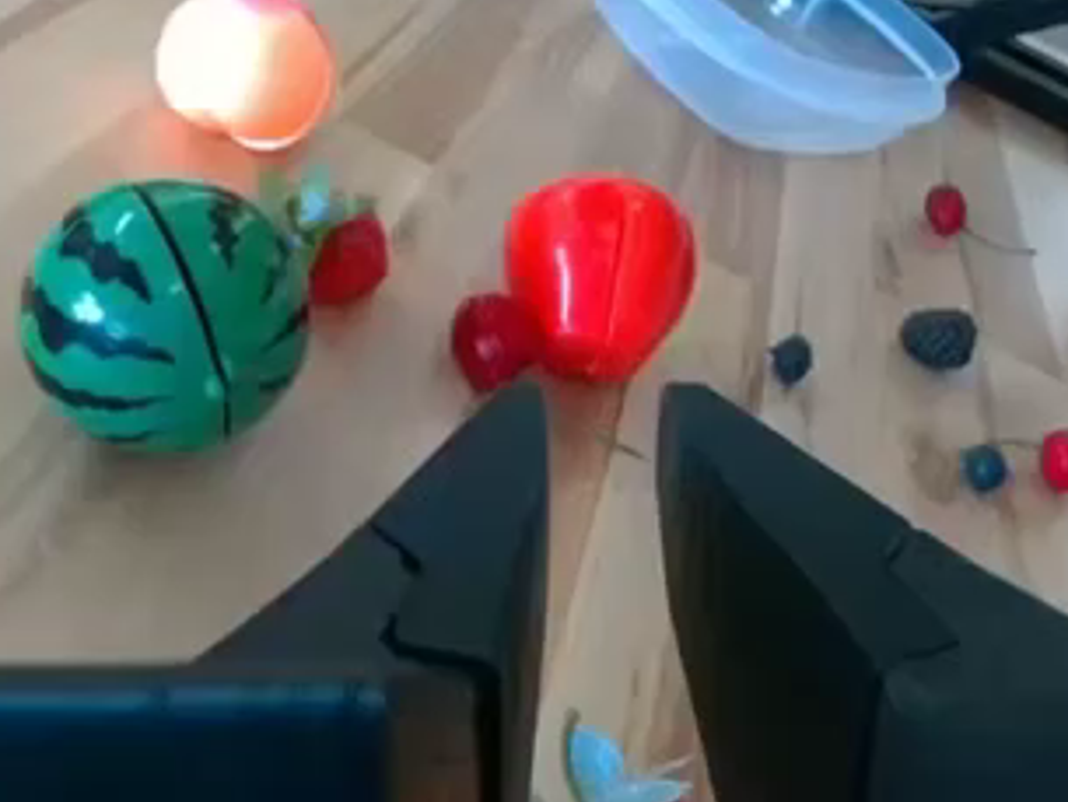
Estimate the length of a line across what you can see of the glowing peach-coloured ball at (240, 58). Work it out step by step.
Real size ≈ 5.3 cm
Opposite edges: (166, 22), (326, 101)
Size in pixels = sqrt((326 - 166)^2 + (101 - 22)^2) = 178 px
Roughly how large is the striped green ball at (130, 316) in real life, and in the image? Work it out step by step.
Real size ≈ 5.8 cm
Opposite edges: (22, 316), (306, 316)
Size in pixels = 306 - 22 = 284 px
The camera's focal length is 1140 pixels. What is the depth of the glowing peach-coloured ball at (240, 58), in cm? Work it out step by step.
Distance = focal length * real size / size in pixels = 1140 * 5.3 / 178 = 33.9 cm
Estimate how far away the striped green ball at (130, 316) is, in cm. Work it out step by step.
Distance = focal length * real size / size in pixels = 1140 * 5.8 / 284 = 23.3 cm
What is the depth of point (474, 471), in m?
0.085
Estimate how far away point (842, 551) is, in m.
0.072
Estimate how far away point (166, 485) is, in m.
0.256
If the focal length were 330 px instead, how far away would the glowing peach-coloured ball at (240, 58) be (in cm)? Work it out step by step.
Distance = focal length * real size / size in pixels = 330 * 5.3 / 178 = 9.8 cm
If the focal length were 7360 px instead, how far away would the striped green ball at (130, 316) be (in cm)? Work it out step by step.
Distance = focal length * real size / size in pixels = 7360 * 5.8 / 284 = 150.3 cm
